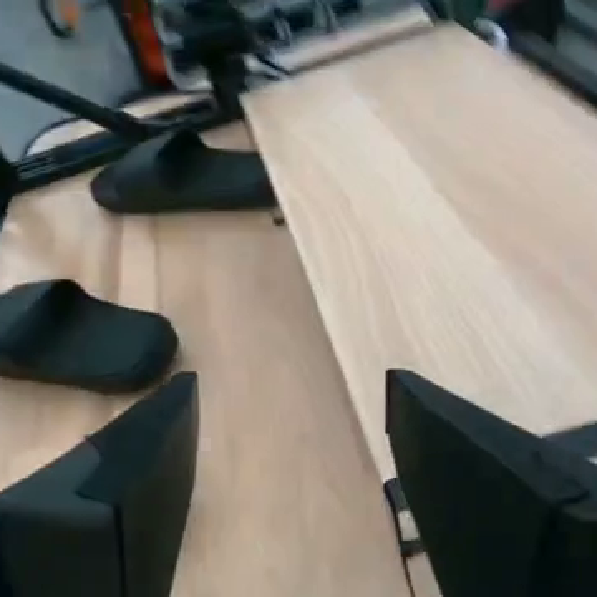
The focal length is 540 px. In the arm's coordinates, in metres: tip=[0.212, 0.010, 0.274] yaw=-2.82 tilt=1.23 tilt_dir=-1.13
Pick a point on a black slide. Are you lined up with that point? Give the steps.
Black slide: at (43, 334)
Going straight down, the gripper lands at: (369, 583)
Gap right in the picture: about -0.267 m
Gap up in the picture: about 0.282 m
Picture right, in the arm's axes = (cos(yaw), sin(yaw)) = (cos(-2.82), sin(-2.82)) = (-0.949, -0.316)
Picture up, in the arm's axes = (-sin(yaw), cos(yaw)) = (0.316, -0.949)
Move = gap right * picture right + gap up * picture up = -0.267 * (-0.949, -0.316) + 0.282 * (0.316, -0.949) = (0.342, -0.183) m
Goal = tip + move = (0.212, 0.010) + (0.342, -0.183) = (0.554, -0.173) m
Distance to move = sqrt(0.342^2 + (-0.183)^2) = 0.388 m
Lined up (within 0.02 m)? 0.388 >= 0.02, so no
